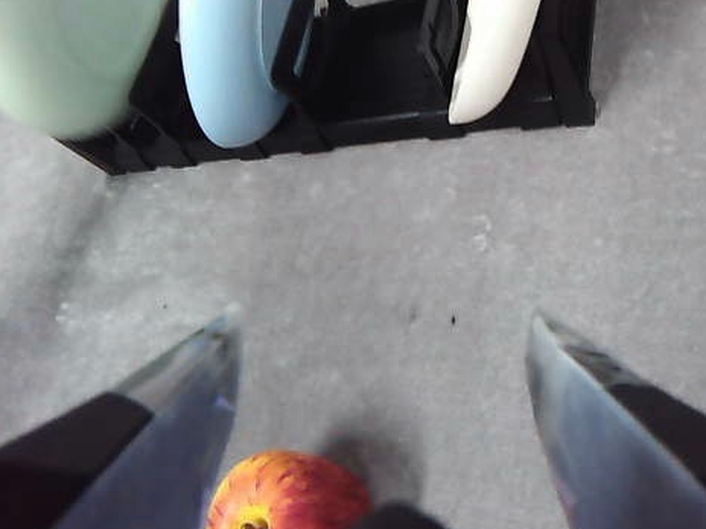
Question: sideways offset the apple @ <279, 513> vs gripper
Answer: left 45 millimeters

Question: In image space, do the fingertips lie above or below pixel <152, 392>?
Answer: above

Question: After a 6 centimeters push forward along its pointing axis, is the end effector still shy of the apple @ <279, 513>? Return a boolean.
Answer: true

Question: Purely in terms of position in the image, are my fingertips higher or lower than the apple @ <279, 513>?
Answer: higher

